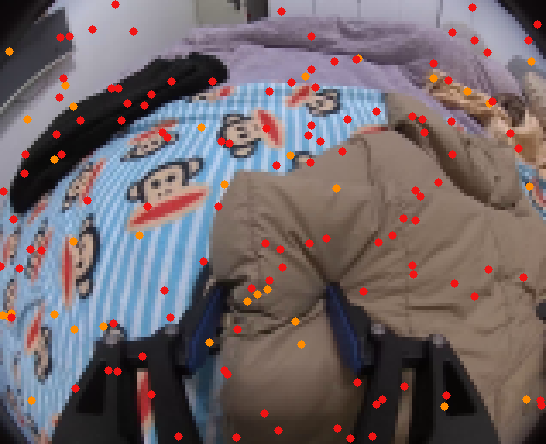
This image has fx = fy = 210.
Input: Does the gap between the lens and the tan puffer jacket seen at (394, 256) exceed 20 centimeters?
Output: no
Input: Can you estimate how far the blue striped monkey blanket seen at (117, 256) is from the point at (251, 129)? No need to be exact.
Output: 18 centimeters
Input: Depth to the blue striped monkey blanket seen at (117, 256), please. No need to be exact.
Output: 13 centimeters
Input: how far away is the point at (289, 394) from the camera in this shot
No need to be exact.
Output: 6 centimeters
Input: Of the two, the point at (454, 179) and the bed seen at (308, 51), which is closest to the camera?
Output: the point at (454, 179)
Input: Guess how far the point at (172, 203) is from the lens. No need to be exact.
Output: 16 centimeters
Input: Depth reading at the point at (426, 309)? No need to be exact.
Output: 8 centimeters
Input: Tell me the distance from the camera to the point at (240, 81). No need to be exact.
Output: 33 centimeters
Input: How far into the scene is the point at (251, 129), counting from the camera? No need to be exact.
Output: 22 centimeters
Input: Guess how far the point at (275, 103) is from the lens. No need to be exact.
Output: 24 centimeters
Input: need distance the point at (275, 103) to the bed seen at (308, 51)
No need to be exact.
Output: 46 centimeters
